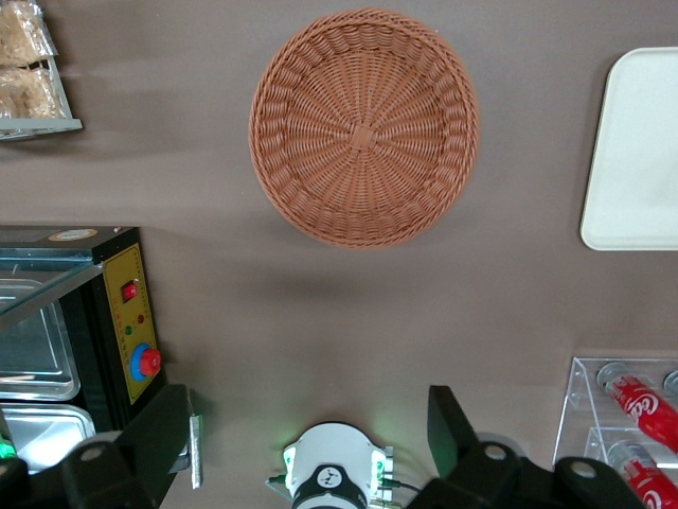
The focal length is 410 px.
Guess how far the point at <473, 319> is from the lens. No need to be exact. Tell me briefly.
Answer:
In camera coordinates, the point at <473, 319> has a depth of 66 cm.
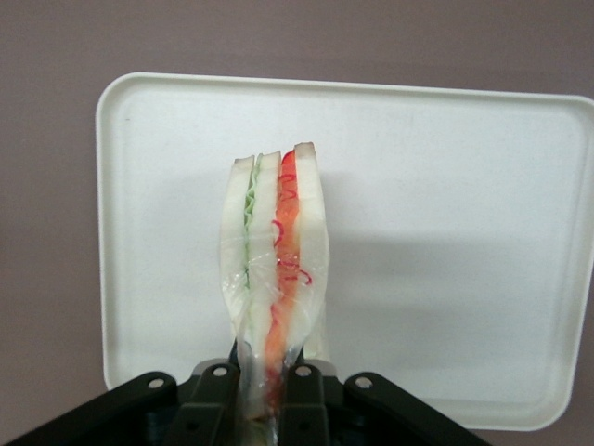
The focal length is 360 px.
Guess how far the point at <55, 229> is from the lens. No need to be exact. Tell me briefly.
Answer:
In camera coordinates, the point at <55, 229> has a depth of 28 cm.
